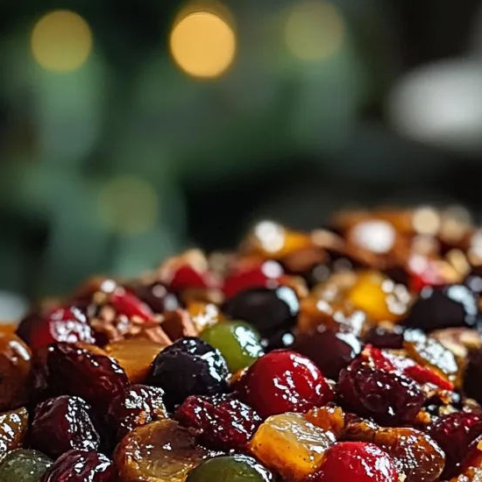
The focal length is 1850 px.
What is the maximum extent of the red candied cherry near column 285, row 384? (in m) Just the number. 0.020
Straight-line distance, the red candied cherry near column 285, row 384 to the fruitcake near column 311, row 478? (in m) Just the number. 0.032
